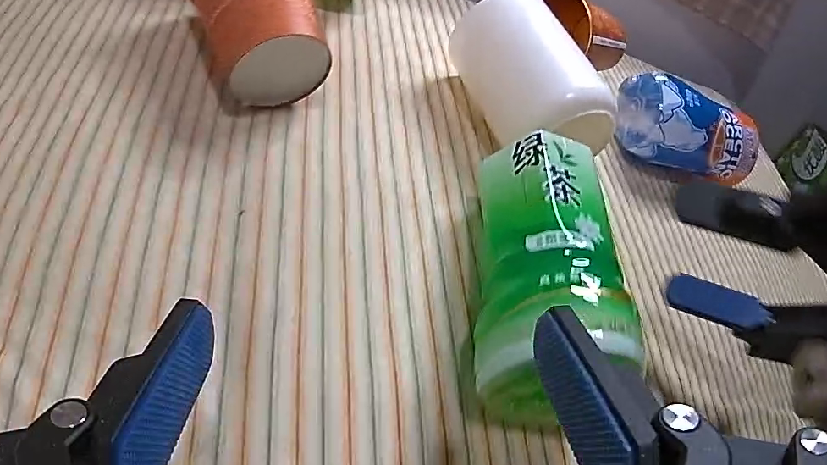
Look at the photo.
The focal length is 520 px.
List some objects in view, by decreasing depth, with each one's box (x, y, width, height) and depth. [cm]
blue labeled plastic bottle: [615, 72, 145, 113]; 31.1 cm
green tea bottle: [473, 130, 171, 296]; 18.8 cm

